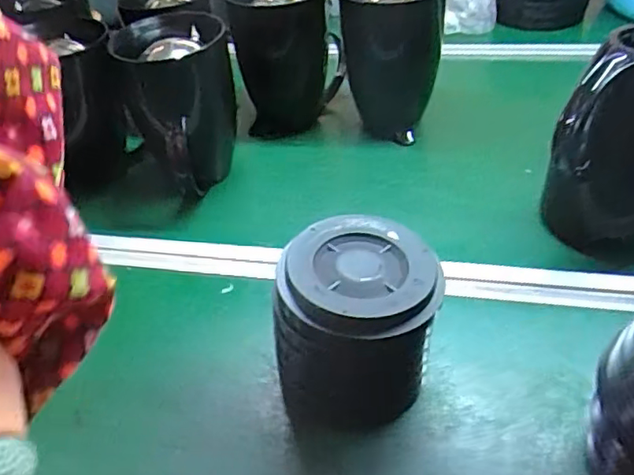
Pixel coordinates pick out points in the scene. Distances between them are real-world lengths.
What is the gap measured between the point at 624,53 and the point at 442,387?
321 millimetres

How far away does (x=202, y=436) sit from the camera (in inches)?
18.29

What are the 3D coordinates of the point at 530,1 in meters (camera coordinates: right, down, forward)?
(0.375, -0.416, 1.027)

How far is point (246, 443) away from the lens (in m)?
0.461

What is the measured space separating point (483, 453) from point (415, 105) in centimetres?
49.0

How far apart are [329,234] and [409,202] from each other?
267mm

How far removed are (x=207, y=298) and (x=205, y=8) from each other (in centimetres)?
34.3

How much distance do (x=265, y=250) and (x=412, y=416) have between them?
0.784 ft

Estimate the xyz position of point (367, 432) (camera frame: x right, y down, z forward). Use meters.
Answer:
(0.040, 0.153, 0.465)

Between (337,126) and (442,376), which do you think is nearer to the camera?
(442,376)

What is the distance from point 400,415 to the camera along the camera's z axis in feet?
1.540

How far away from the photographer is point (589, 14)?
1.050 metres

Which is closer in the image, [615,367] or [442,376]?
[615,367]

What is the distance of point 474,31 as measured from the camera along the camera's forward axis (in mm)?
1024

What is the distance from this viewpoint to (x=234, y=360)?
0.524m

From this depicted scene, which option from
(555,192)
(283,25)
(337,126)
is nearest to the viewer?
(555,192)

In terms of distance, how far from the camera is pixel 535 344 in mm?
520

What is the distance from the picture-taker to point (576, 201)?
629mm

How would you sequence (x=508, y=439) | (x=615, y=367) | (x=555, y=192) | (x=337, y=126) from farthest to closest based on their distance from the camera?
(x=337, y=126) → (x=555, y=192) → (x=508, y=439) → (x=615, y=367)

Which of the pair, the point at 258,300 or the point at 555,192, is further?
the point at 555,192

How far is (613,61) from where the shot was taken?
0.492 metres

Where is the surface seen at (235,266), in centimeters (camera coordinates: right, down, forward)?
(-8.7, 3.1, 61.8)

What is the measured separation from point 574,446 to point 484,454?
0.218 ft
